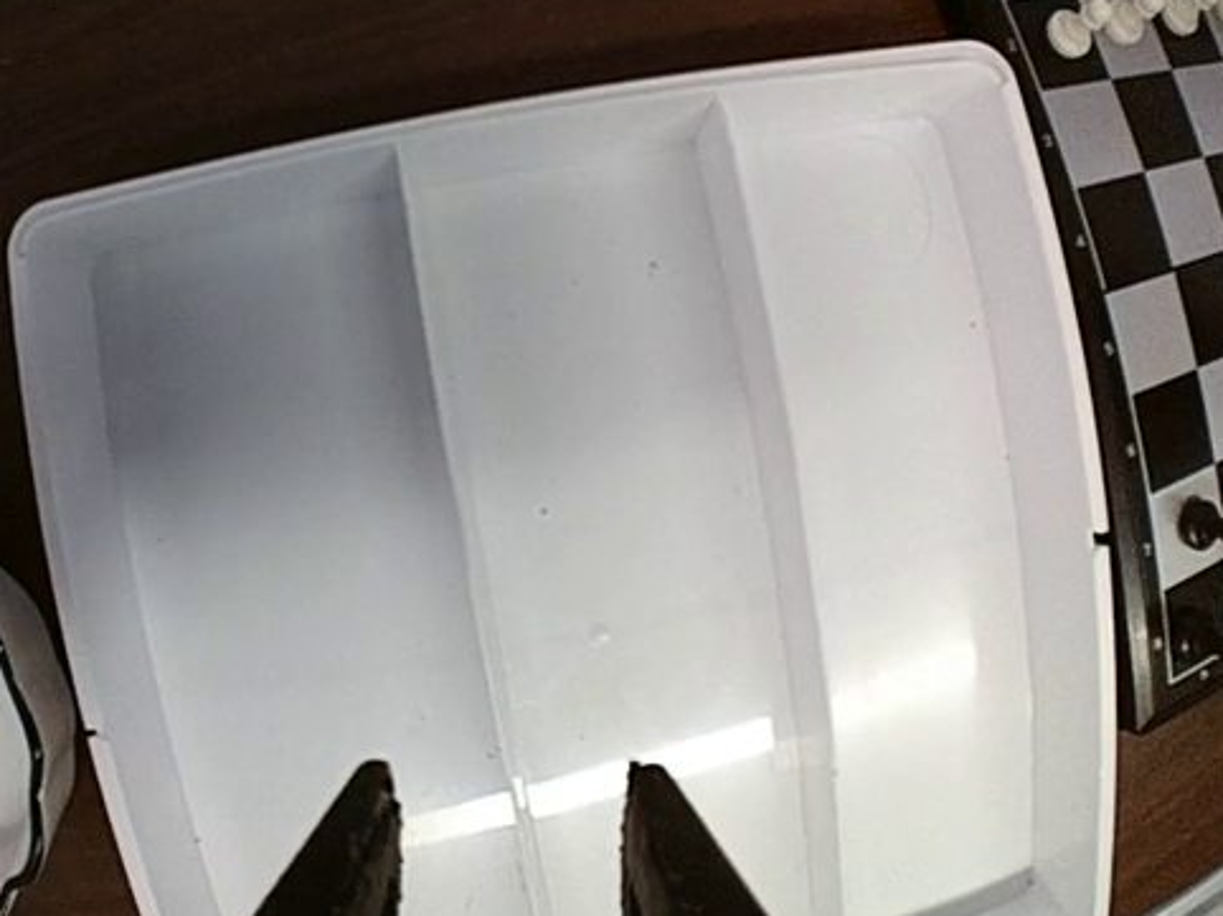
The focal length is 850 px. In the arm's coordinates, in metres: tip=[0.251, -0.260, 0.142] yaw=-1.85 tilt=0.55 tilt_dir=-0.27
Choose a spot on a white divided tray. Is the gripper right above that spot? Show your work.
White divided tray: pixel (513, 450)
Going straight down, the gripper lands at: (514, 617)
Error right in the picture ≈ 0.000 m
Error up in the picture ≈ 0.045 m
Picture right, in the arm's axes = (cos(yaw), sin(yaw)) = (cos(-1.85), sin(-1.85)) = (-0.276, -0.961)
Picture up, in the arm's axes = (-sin(yaw), cos(yaw)) = (0.961, -0.276)
Move = error right × picture right + error up × picture up = 0.000 × (-0.276, -0.961) + 0.045 × (0.961, -0.276) = (0.043, -0.012) m
Goal = tip + move = (0.251, -0.260) + (0.043, -0.012) = (0.294, -0.272) m
Distance to move = √(0.043² + (-0.012)²) = 0.045 m
Lined up (within 0.02 m)? 0.045 ≥ 0.02, so no
